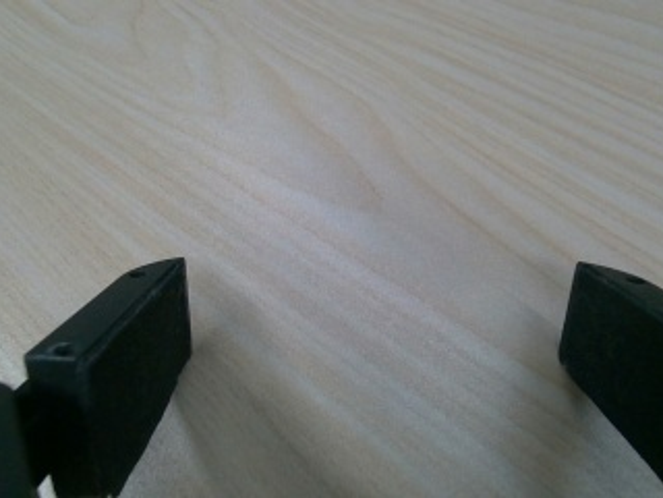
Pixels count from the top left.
[request] distance from camera to point x=585, y=397?
A: 49 millimetres
B: 197 millimetres
C: 24 millimetres
D: 98 millimetres
[reply] D
[request] Tell me whether point x=324, y=183 is closer to the camera than point x=519, y=360.
A: Yes
B: No
[reply] B
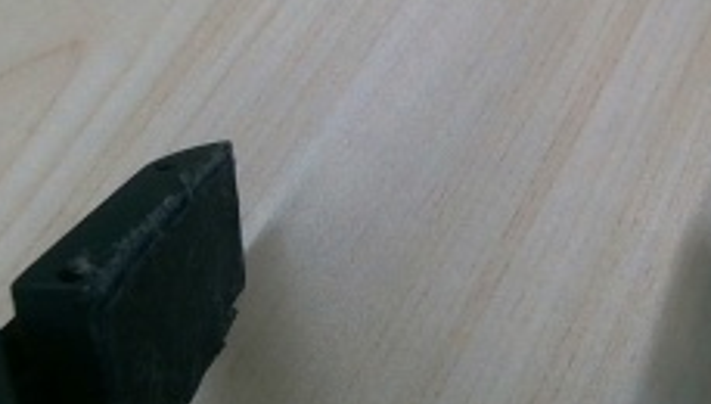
[request] distance from camera to point x=110, y=355?
A: 37 millimetres
B: 21 millimetres
C: 67 millimetres
[reply] C
[request] Tell me whether point x=26, y=13 is closer to the camera than point x=501, y=287.
A: Yes
B: No
[reply] B
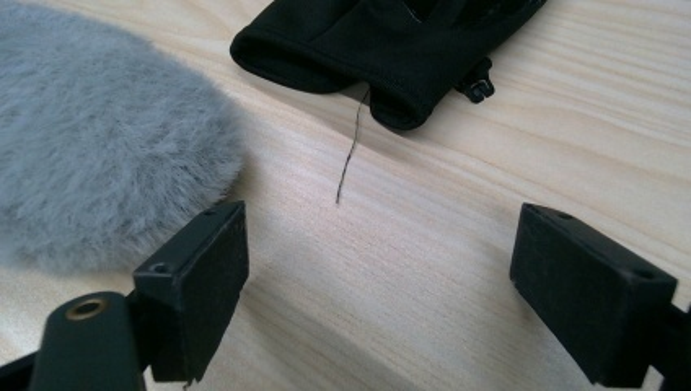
[request] distance from camera to point x=150, y=137?
A: 98 millimetres
B: 283 millimetres
C: 166 millimetres
[reply] A
[request] Tell me whether point x=258, y=52 is closer to the camera than point x=178, y=98.
A: Yes
B: No
[reply] B
